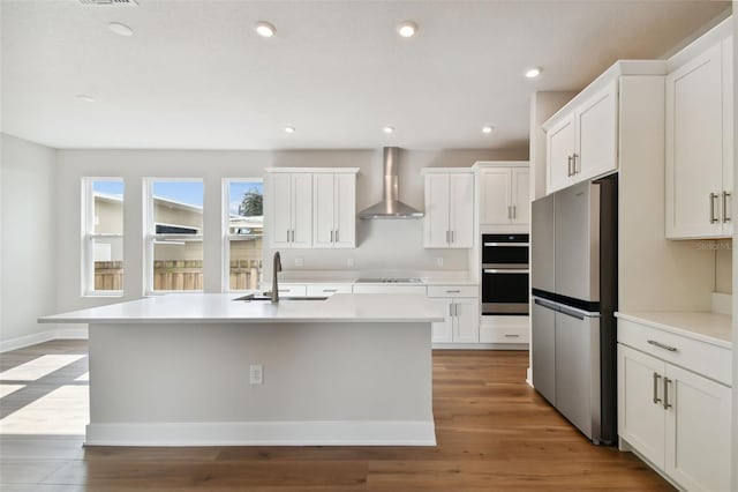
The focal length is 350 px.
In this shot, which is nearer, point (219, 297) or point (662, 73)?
point (662, 73)

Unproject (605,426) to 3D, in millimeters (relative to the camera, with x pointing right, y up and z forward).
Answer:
(1488, -1133, 2221)

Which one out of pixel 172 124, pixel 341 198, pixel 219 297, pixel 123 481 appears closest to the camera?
pixel 123 481

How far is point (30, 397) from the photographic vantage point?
2949mm

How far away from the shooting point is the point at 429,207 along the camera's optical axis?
475 cm

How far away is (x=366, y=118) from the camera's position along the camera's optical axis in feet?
12.4

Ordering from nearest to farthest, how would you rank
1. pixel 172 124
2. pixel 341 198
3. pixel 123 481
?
pixel 123 481 < pixel 172 124 < pixel 341 198

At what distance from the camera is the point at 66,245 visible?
5062mm

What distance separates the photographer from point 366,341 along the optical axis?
7.50 ft

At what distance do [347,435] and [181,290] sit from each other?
3987 mm

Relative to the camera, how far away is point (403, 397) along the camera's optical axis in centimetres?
227

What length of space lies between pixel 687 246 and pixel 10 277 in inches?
268

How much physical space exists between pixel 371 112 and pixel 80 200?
14.7 feet

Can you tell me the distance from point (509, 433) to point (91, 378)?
275 cm

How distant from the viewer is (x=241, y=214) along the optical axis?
523 centimetres

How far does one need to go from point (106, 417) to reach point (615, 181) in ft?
11.7

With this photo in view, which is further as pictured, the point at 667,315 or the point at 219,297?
the point at 219,297

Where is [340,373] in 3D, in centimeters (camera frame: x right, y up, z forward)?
(-18, -82, 228)

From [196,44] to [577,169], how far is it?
2.87 m

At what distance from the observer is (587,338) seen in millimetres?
2264

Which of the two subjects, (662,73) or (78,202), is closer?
(662,73)

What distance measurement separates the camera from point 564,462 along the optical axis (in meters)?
2.07

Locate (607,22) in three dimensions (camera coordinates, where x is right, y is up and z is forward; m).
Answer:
(1.48, 1.39, 2.20)
